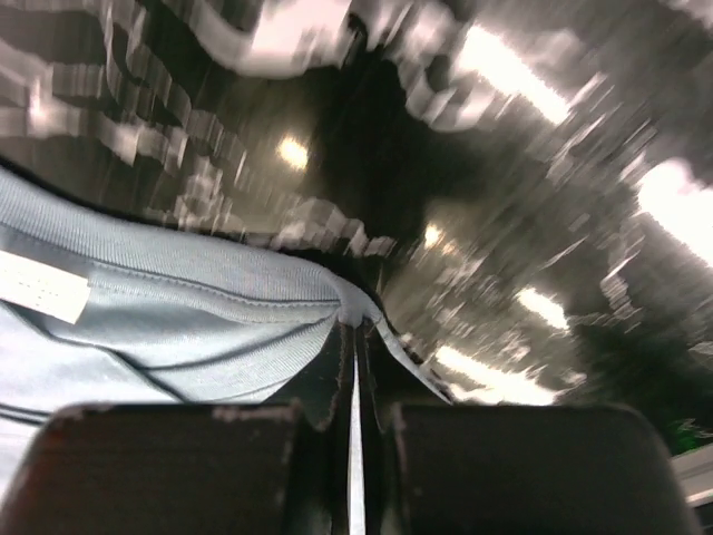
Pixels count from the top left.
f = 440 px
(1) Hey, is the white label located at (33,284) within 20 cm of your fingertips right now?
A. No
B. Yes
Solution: B
